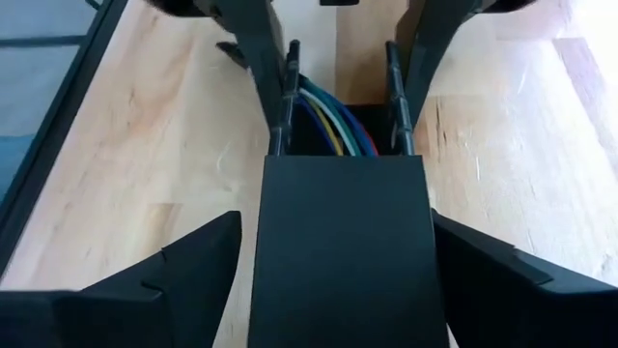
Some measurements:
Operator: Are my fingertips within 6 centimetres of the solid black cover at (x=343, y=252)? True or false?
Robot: True.
